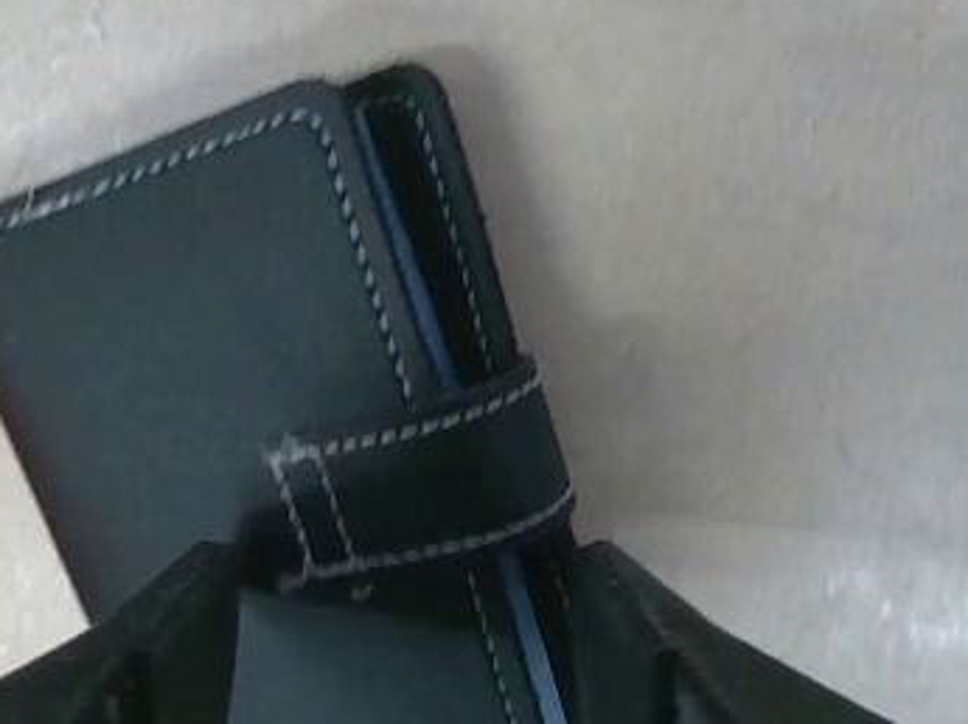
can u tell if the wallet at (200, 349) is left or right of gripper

left

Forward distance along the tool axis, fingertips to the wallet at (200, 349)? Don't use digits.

two centimetres

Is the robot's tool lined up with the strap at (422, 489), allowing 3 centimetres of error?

yes

